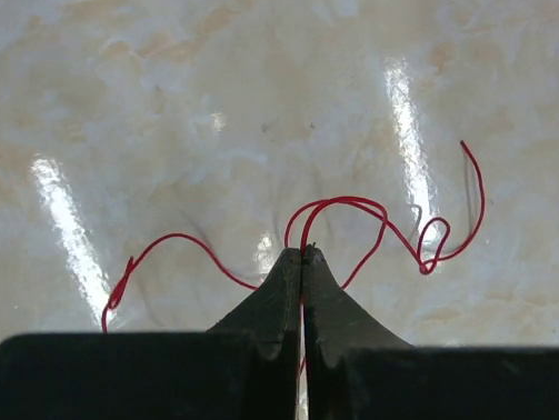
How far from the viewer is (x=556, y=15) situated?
0.707ft

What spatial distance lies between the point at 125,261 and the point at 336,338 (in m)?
0.177

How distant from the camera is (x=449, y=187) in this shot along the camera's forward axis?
23.2cm

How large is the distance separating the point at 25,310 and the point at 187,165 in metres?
0.114

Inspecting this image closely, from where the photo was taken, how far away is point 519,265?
24.7 cm

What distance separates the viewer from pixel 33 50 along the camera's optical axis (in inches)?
7.91

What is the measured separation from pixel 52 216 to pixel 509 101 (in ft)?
0.797

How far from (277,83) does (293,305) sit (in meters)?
0.144

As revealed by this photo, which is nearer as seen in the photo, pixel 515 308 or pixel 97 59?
pixel 97 59

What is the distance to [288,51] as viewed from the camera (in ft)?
0.688

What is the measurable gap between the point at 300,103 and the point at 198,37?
5.8cm

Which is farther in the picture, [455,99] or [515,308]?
[515,308]

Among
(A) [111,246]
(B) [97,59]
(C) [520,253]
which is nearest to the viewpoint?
(B) [97,59]

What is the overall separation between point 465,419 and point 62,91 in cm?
22.2

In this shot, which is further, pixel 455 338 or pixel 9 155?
pixel 455 338

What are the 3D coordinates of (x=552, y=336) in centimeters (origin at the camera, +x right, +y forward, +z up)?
(17.0, 26.0, -7.8)

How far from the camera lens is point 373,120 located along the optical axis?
0.724 ft

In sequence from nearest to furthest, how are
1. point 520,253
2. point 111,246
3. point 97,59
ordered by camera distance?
1. point 97,59
2. point 111,246
3. point 520,253

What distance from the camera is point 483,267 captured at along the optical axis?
24.5 centimetres

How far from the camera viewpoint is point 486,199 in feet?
0.773

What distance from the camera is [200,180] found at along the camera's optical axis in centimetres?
22.1

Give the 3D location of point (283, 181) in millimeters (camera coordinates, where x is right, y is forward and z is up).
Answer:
(3, 224, 15)

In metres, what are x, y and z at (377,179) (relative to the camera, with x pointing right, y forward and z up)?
(0.052, 0.228, 0.016)
